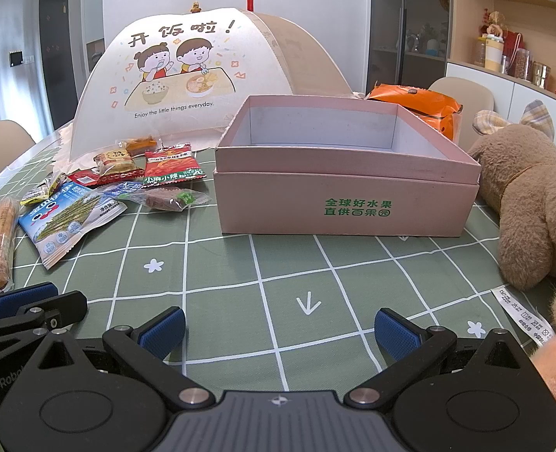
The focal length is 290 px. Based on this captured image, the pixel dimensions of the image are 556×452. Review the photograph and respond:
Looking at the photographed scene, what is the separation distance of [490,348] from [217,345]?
0.12 meters

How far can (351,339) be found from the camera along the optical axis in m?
0.14

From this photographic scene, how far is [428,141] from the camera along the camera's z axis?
0.861 ft

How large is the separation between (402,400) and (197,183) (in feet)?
0.89

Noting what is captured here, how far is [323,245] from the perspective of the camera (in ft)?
0.68

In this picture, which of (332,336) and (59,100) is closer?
(332,336)

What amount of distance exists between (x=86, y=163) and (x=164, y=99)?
0.15 metres

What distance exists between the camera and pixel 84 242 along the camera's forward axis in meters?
0.21

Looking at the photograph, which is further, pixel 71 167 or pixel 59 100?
pixel 59 100

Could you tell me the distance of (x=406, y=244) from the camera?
0.676 ft

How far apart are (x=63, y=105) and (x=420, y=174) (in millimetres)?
3997

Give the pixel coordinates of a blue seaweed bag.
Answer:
(68, 217)

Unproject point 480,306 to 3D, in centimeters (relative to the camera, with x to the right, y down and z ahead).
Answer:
(13.5, 5.2, 15.3)

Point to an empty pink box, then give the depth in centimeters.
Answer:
[337, 186], 19.2 centimeters

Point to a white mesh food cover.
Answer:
(182, 77)

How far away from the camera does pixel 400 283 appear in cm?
17.4

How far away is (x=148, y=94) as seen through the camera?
1.205ft

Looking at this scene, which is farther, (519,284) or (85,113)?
(85,113)

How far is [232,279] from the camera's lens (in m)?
0.18

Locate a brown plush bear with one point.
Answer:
(535, 205)

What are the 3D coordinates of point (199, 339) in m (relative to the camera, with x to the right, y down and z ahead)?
(-0.042, 0.060, 0.142)

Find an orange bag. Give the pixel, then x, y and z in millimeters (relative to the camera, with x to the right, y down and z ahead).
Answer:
(420, 105), at (193, -167, 337)
